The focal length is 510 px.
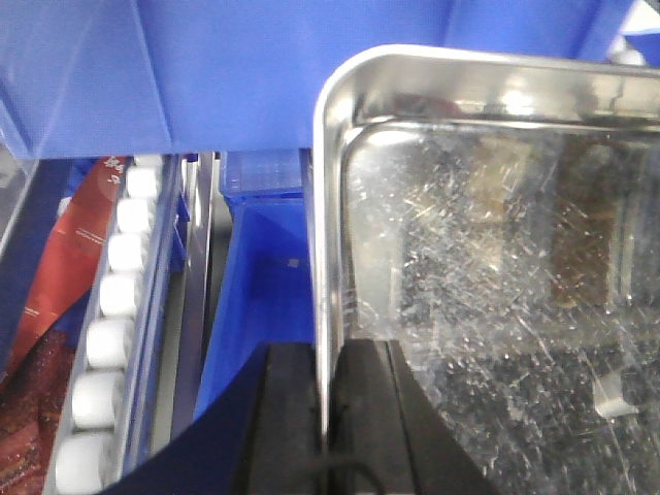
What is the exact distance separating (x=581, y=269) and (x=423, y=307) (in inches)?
2.84

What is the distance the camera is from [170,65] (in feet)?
1.075

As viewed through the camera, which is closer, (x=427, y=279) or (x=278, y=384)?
(x=278, y=384)

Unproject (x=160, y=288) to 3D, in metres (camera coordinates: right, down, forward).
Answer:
(-0.109, 0.043, 0.350)

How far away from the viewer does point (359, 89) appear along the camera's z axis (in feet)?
0.601

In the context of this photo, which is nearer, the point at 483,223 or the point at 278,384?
the point at 278,384

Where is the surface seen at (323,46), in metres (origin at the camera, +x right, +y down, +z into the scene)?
(0.003, -0.114, 0.325)

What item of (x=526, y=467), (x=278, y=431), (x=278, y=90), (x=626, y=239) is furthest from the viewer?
(x=278, y=90)

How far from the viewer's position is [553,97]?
0.659ft

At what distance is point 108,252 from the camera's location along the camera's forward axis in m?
0.364

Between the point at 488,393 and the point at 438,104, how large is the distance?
10.6cm

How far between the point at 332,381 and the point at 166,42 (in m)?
0.275

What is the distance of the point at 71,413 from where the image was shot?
0.275 meters

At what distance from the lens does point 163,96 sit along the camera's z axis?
34.6 centimetres

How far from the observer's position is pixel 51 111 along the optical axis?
0.345 m

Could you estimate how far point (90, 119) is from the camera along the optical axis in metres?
0.352

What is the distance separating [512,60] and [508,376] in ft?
0.366

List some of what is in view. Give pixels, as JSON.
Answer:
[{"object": "red packet", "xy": [72, 257]}]
